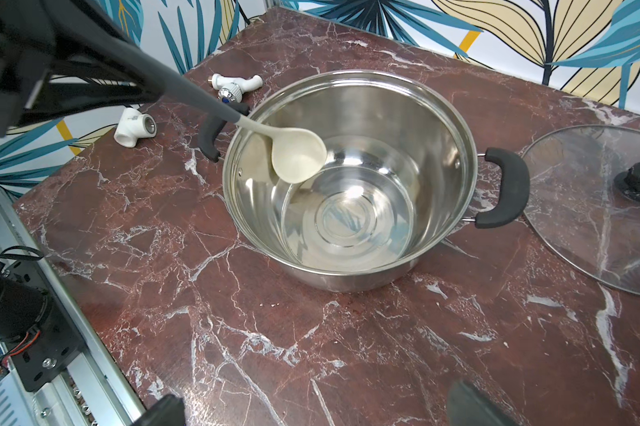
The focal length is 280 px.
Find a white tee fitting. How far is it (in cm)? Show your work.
Pixel: (136, 126)
Opposite edges: (129, 147), (143, 113)
Span in the image = sqrt((143 - 129)^2 + (147 - 113)^2) = 37 px
True span: about 6.5 cm
Depth = focal length * true span / span in the image = 280 * 6.5 / 37 = 49.2 cm
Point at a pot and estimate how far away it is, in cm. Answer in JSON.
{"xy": [347, 228], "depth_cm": 38.4}
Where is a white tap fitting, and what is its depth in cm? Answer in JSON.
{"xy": [229, 86], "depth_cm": 50.9}
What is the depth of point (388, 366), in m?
0.301
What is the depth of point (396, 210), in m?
0.380
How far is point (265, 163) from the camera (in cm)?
36.3
